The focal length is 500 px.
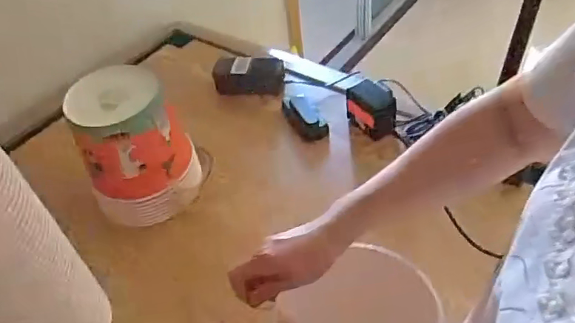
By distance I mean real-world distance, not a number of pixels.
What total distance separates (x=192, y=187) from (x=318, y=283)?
0.351m

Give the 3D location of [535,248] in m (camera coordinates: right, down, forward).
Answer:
(0.167, 0.058, 0.336)

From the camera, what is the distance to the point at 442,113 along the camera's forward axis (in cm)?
85.1

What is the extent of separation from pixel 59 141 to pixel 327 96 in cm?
50.9

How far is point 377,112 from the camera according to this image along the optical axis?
0.826 metres

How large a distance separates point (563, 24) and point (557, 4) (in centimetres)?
13.1

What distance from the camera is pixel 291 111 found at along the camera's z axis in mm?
884

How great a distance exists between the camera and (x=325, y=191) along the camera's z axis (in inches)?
31.84

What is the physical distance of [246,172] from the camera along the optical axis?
2.690ft

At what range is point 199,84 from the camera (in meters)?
0.887

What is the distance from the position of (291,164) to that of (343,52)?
1.713 meters

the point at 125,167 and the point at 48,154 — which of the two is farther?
the point at 48,154

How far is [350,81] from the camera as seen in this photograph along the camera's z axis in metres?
0.949

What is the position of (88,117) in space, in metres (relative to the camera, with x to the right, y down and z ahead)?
(-0.260, -0.057, 0.654)

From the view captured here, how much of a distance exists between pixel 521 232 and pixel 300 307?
0.729ft

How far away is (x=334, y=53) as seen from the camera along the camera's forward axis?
240.3 centimetres

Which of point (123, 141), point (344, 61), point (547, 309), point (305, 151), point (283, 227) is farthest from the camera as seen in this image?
point (344, 61)

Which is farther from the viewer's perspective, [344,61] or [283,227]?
[344,61]

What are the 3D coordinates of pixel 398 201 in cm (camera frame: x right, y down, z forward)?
(11.0, 3.9, 49.7)

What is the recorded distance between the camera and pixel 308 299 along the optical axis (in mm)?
494

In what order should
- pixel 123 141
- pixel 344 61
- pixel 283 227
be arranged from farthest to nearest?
pixel 344 61 > pixel 283 227 > pixel 123 141

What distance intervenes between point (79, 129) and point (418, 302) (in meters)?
0.463

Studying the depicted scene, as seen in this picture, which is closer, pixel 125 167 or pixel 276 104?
pixel 125 167
